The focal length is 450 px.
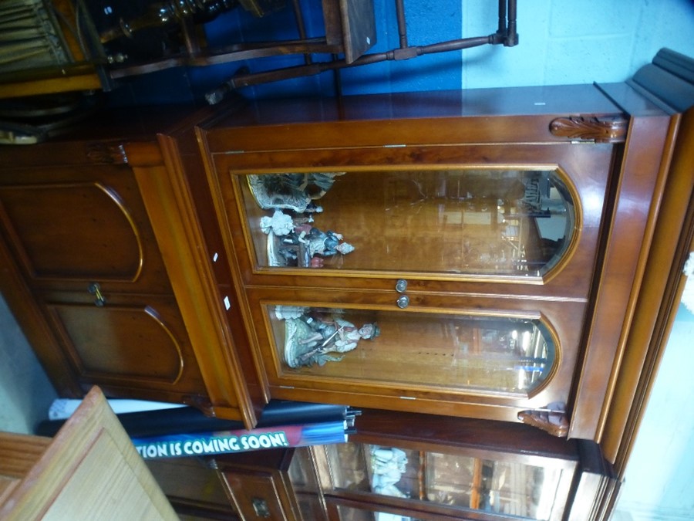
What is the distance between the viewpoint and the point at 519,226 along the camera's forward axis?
0.95 m

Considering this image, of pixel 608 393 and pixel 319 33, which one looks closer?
pixel 608 393

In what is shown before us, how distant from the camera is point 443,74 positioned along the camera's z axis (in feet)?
3.38

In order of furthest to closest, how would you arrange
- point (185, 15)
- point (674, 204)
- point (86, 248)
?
1. point (86, 248)
2. point (185, 15)
3. point (674, 204)

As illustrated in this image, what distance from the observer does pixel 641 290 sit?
777mm

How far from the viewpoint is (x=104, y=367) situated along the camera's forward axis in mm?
1185

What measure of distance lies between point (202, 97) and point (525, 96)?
784mm

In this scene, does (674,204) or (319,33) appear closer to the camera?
(674,204)

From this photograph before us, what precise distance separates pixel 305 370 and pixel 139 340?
41cm

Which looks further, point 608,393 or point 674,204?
point 608,393

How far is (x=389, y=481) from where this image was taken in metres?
1.30

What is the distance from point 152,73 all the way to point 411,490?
1.33m

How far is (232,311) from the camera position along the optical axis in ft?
3.32

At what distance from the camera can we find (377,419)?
1.14 m

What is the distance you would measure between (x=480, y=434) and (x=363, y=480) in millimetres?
430

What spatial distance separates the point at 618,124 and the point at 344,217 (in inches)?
23.1

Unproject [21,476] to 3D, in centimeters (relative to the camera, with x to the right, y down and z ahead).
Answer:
(-39, 26, 54)

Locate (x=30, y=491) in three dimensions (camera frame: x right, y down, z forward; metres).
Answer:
(-0.36, 0.26, 0.52)

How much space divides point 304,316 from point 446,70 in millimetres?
661

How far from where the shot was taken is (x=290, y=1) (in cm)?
101

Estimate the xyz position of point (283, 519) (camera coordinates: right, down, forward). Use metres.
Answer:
(-0.17, 0.71, 1.23)

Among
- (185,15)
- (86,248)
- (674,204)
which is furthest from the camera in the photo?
(86,248)

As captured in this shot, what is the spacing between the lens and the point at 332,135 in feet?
2.64
